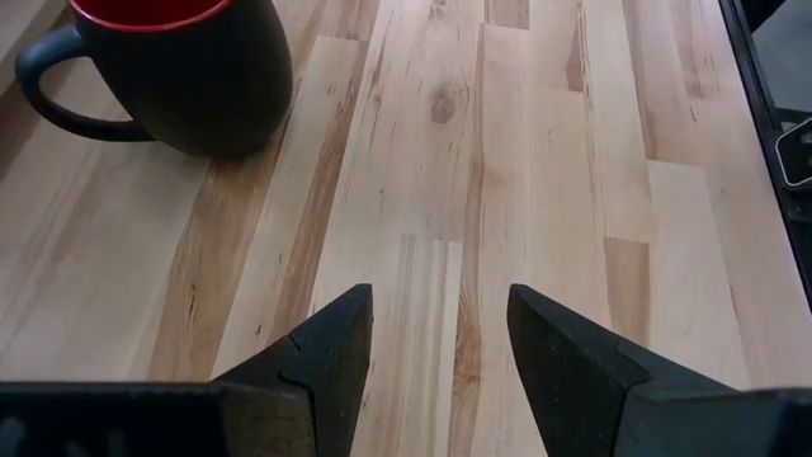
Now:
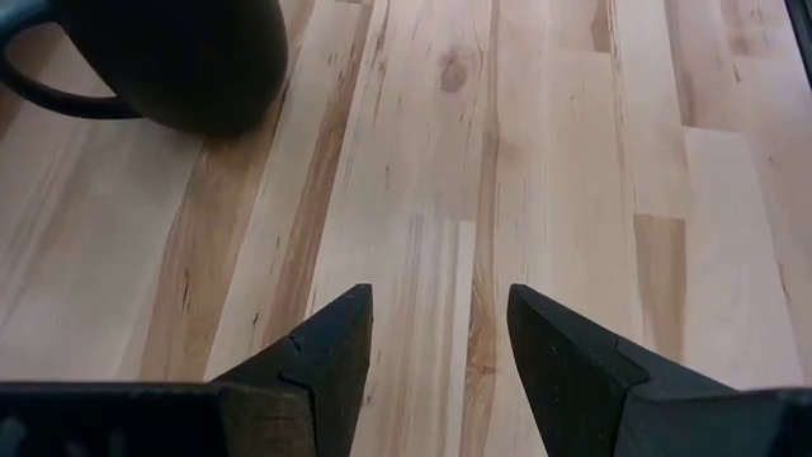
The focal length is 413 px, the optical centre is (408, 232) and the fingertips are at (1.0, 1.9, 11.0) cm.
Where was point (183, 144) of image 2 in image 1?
[191, 166]
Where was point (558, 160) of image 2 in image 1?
[537, 188]
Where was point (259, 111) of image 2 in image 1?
[263, 137]
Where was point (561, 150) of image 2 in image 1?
[539, 179]
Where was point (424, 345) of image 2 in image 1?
[415, 355]
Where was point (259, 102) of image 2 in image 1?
[263, 126]
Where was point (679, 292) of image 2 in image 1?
[644, 308]
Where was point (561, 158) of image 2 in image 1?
[539, 185]
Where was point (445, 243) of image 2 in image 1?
[435, 261]
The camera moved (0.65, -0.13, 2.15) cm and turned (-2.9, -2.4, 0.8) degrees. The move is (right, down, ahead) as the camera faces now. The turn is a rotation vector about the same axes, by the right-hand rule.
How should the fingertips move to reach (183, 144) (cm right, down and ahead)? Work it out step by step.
In image 1: (191, 166)
Lens distortion: small
Corrected for the turn = (191, 166) rotated by (2.9, 2.4, -0.8) degrees = (210, 149)
Disparity in x = 210 − 183 = 27 px
Pixels from centre = 210 − 408 = -198 px
Depth = (focal length × move right − pixels from centre × move ahead) ÷ disparity = (413 × 0.65 − (-198) × 2.15) ÷ 27 = (268.45 − (-425.7)) ÷ 27 = 694.15 ÷ 27 = 25.7 cm
Right of the camera ≈ -14.2 cm
Down from the camera ≈ -5.6 cm
From the fingertips = (right, down, depth) − fingertips = (-14.2, -5.6, 25.7) − (1.0, 1.9, 11.0) = (-15.2, -7.5, 14.7) cm
Between the fingers? no
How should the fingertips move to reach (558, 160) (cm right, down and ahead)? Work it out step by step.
In image 1: (537, 188)
Lens distortion: small
Corrected for the turn = (537, 188) rotated by (2.9, 2.4, -0.8) degrees = (556, 164)
Disparity in y = 164 − 160 = 4 px, too small to triangulate
Estimated depth ≈ 26.1 cm
Right of the camera = (x − centre x) × depth ÷ focal length = (558 − 408) × 26.1 ÷ 413 = 9.5 cm
Down from the camera = (y − centre y) × depth ÷ focal length = (160 − 232) × 26.1 ÷ 413 = -4.6 cm
From the fingertips = (right, down, depth) − fingertips = (9.5, -4.6, 26.1) − (1.0, 1.9, 11.0) = (8.5, -6.5, 15.1) cm
Between the fingers? no
